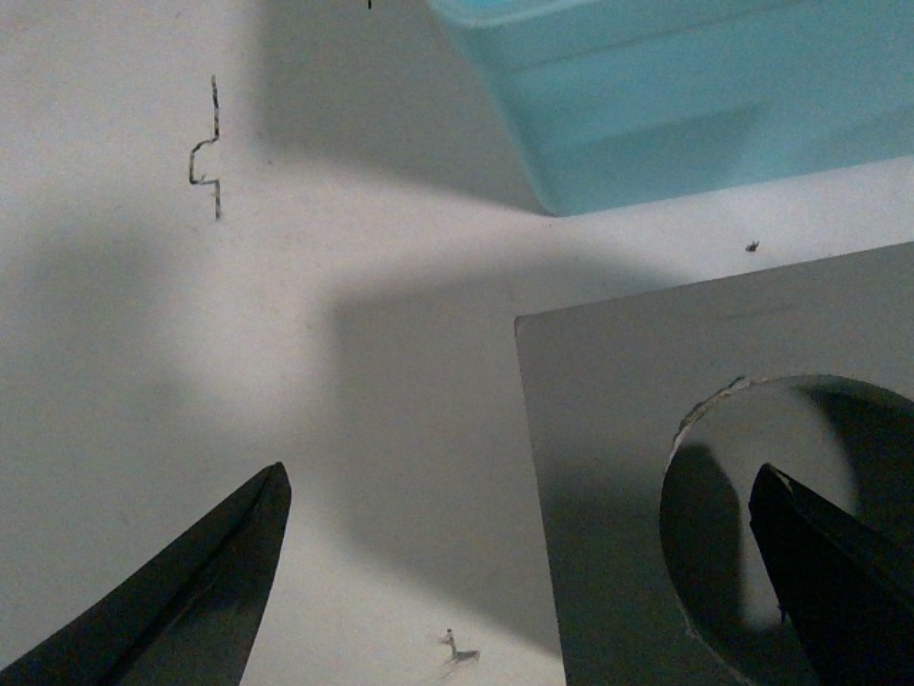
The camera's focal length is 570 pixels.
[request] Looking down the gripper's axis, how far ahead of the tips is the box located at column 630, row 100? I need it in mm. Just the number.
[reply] 58
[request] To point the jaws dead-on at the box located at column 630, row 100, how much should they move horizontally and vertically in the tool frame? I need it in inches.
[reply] right: 1.2 and up: 2.2
